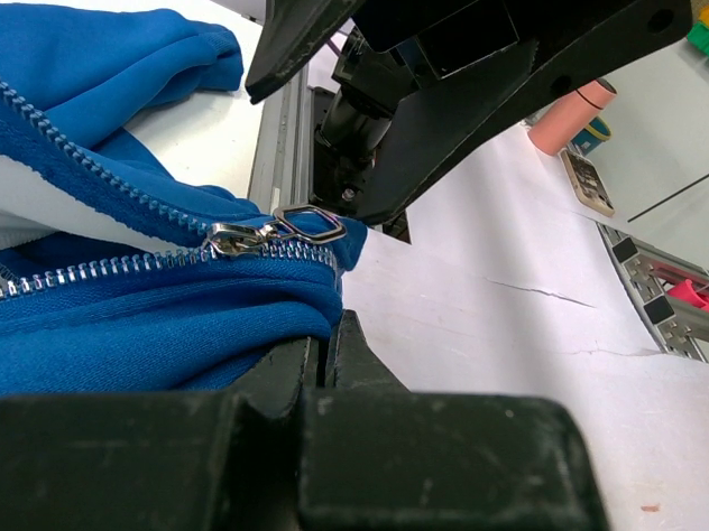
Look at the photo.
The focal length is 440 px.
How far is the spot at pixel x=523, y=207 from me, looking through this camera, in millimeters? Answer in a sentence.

The distance from the camera to the spot at pixel x=523, y=207 is 617 mm.

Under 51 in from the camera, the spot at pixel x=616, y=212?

yes

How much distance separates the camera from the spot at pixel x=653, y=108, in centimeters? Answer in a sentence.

From where the picture was taken, the spot at pixel x=653, y=108 is about 230.4 cm away.

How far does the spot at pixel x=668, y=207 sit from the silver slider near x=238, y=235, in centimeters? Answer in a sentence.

The vector from the silver slider near x=238, y=235 to the spot at pixel x=668, y=207 has a length of 253.0 cm.

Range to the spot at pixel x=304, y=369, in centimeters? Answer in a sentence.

The camera sees the spot at pixel x=304, y=369 at a depth of 9.2 cm.

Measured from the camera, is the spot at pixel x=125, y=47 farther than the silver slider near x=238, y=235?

yes

